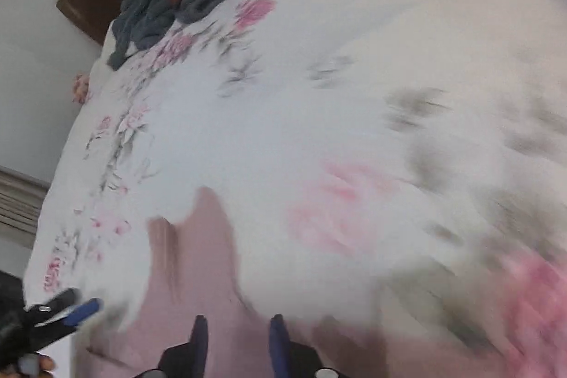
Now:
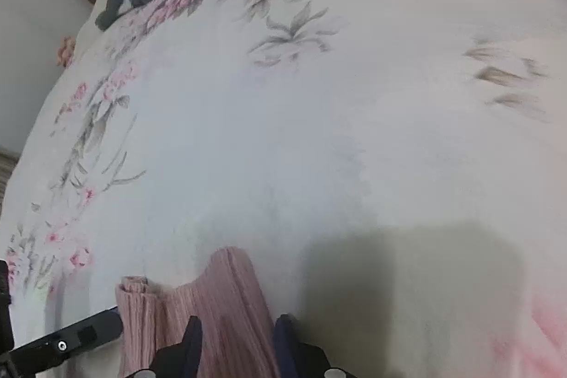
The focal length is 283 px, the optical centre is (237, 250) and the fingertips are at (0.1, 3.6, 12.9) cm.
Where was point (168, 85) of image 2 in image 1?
[173, 115]
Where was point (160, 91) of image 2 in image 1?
[169, 120]
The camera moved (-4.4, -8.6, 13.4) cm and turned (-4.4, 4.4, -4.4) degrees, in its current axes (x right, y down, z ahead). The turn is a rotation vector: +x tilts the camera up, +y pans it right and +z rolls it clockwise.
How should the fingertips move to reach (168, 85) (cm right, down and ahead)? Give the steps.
Match in image 1: (173, 115)
Lens distortion: too large to triangulate
Depth ≈ 25.8 cm
Right of the camera ≈ -7.3 cm
Down from the camera ≈ -17.7 cm
From the fingertips = (right, down, depth) - fingertips = (-7.3, -17.7, 25.8) - (0.1, 3.6, 12.9) = (-7.4, -21.3, 12.9) cm
Is that point where the fingertips would close? no
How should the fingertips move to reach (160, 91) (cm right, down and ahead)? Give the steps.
Match in image 1: (169, 120)
Lens distortion: too large to triangulate
Depth ≈ 26.5 cm
Right of the camera ≈ -8.4 cm
Down from the camera ≈ -17.3 cm
From the fingertips = (right, down, depth) - fingertips = (-8.4, -17.3, 26.5) - (0.1, 3.6, 12.9) = (-8.5, -20.9, 13.6) cm
Is that point where the fingertips would close? no
